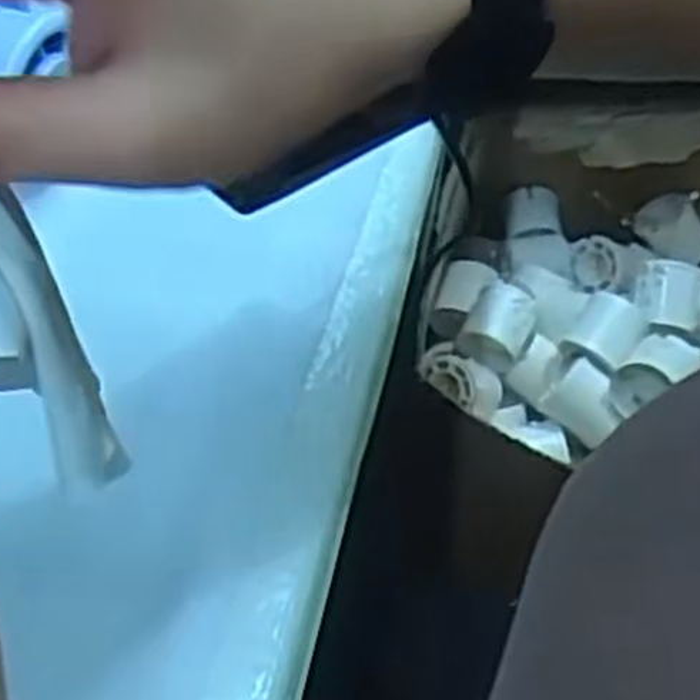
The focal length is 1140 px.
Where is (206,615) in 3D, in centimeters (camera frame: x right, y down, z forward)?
(-3.8, 6.9, 29.9)

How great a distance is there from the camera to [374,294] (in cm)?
38.1

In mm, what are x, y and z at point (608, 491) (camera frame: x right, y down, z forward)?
(49, 27, 224)

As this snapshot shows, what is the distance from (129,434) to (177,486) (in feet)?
0.07

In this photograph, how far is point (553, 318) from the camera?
3.167 ft

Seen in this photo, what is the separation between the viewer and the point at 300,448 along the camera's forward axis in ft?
1.13

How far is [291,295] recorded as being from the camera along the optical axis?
36.7 centimetres

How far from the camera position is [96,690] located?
0.28m

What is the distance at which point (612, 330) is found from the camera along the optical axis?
90.3 cm

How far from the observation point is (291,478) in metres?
0.34

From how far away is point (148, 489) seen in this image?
0.32 metres

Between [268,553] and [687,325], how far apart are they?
0.69m

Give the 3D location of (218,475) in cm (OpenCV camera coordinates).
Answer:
(-3.9, 3.6, 32.9)

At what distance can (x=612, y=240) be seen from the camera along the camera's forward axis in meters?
1.06

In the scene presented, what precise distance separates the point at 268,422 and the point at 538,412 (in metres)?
0.61
